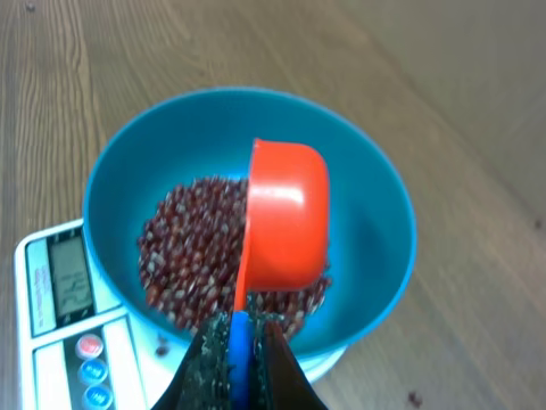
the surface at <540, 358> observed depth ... 281 mm.
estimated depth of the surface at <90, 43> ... 404 mm.
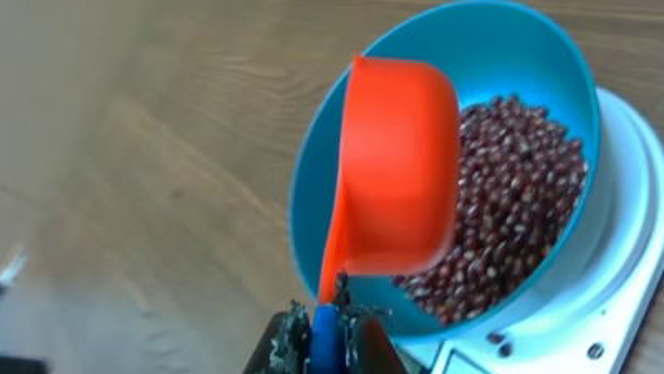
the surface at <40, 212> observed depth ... 936 mm.
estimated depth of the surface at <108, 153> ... 822 mm.
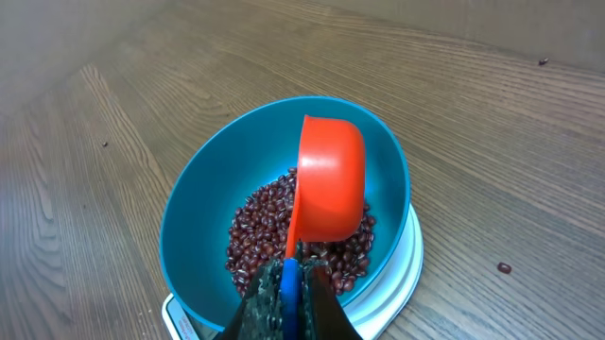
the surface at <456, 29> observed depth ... 367 mm.
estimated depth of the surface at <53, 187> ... 479 mm.
